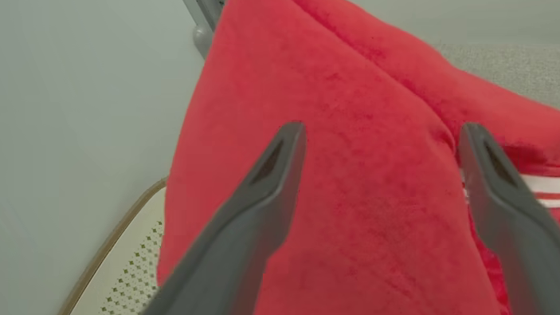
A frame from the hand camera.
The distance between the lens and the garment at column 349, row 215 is 5 inches.
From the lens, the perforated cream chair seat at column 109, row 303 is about 23 inches away.
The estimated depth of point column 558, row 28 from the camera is 20 inches.
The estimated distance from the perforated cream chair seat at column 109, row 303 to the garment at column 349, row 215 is 21 inches.
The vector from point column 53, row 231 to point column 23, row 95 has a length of 7 inches.
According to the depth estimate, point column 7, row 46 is 17 inches from the camera.
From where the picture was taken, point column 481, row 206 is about 3 inches away.
